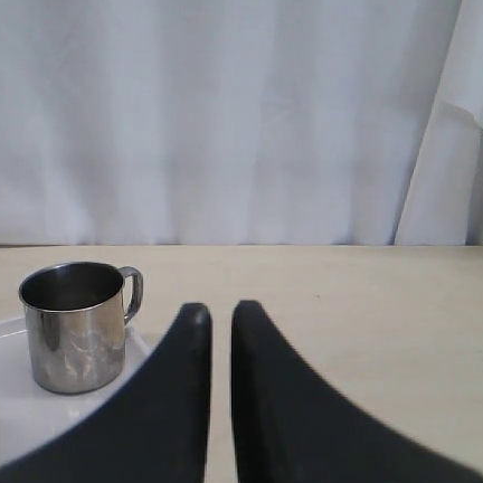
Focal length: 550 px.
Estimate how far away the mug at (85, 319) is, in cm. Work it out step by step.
Real size ≈ 10.6 cm
Edges: (76, 261), (97, 387)
Size in pixels = √((97 − 76)² + (387 − 261)²) = 128 px
Distance = focal length × real size ÷ size in pixels = 550 × 10.6 ÷ 128 = 45.5 cm
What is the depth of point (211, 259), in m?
0.692
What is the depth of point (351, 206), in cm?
73.3
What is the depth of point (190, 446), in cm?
6.2
